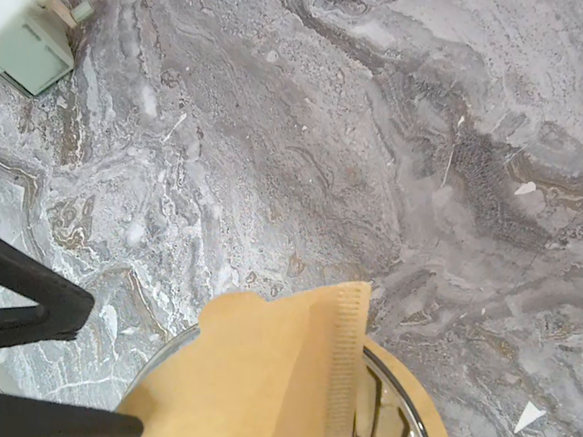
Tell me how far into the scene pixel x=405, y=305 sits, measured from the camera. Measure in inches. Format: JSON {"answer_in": 12.6}
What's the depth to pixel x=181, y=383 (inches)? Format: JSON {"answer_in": 5.0}
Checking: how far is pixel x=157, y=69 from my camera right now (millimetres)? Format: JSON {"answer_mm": 453}
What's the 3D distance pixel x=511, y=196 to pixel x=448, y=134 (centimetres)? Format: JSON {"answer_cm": 5.9}
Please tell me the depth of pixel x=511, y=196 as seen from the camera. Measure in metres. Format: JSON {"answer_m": 0.325}
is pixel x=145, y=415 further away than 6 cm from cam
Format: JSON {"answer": true}
